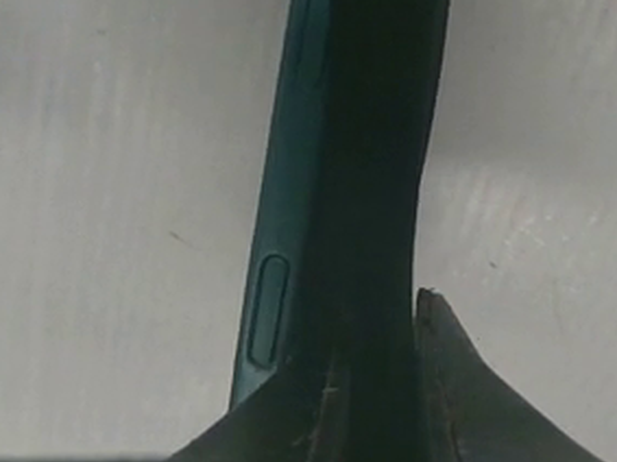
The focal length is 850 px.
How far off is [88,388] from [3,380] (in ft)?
0.072

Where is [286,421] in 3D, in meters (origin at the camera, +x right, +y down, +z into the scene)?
(-0.002, 0.020, 0.091)

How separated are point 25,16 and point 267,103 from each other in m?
0.052

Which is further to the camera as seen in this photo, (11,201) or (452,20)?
(11,201)

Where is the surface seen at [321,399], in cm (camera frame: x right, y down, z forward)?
(0.2, 1.9, 9.7)

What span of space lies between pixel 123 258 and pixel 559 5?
0.111m

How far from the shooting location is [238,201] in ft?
0.620

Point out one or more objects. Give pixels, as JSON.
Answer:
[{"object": "teal case", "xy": [358, 5]}]

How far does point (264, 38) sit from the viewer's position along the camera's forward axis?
0.562ft

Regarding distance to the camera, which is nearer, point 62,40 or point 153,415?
point 62,40

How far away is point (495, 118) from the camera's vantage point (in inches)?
6.76

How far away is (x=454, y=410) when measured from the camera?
0.092 m

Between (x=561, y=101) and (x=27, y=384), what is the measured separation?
0.484ft

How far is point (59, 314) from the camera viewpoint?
0.689ft

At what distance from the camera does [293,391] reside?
10.0 centimetres

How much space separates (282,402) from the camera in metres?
0.097

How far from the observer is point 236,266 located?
0.645ft
